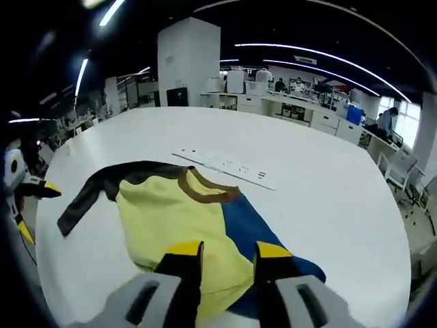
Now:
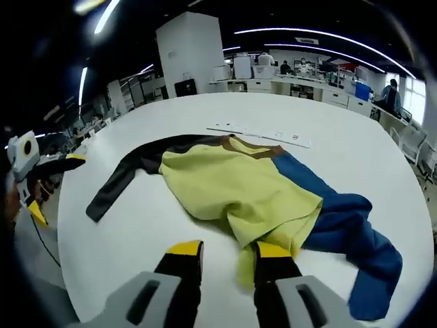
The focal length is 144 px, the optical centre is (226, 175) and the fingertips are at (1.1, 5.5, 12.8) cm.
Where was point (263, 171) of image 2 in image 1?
[206, 222]
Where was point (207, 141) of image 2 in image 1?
[166, 172]
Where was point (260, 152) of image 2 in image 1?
[213, 193]
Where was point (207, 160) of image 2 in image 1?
[154, 199]
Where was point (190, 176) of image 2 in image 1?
[138, 213]
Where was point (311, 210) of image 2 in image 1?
[241, 280]
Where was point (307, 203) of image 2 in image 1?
[239, 272]
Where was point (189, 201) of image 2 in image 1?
[133, 242]
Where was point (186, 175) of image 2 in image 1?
[135, 211]
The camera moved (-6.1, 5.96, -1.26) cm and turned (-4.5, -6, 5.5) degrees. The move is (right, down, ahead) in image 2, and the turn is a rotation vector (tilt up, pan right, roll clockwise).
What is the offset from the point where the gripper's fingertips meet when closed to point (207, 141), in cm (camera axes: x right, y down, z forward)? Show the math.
In image 1: (166, 172)
Lens distortion: too large to triangulate
Depth by eye ~ 33.3 cm
Right of the camera ~ -4.3 cm
Down from the camera ~ -8.0 cm
From the fingertips = (right, down, depth) - fingertips = (-4.3, -8.0, 33.3) - (1.1, 5.5, 12.8) = (-5.4, -13.5, 20.5) cm
Between the fingers? no
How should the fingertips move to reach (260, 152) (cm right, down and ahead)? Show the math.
In image 1: (213, 193)
Lens distortion: small
With the camera's turn undone = (213, 193) rotated by (4.5, 6, -5.5) degrees = (229, 182)
Disparity in x = 229 - 260 = -31 px
Pixels from centre = 229 - 226 = 3 px
Depth = (focal length * move right - pixels from centre * move ahead) / disparity = (144 * (-6.1) - 3 * (-1.26)) / (-31) = (-878.4 - (-3.78)) / (-31) = -874.62 / (-31) = 28.2 cm
Right of the camera ~ 6.9 cm
Down from the camera ~ -4.7 cm
From the fingertips = (right, down, depth) - fingertips = (6.9, -4.7, 28.2) - (1.1, 5.5, 12.8) = (5.8, -10.2, 15.4) cm
Between the fingers? no
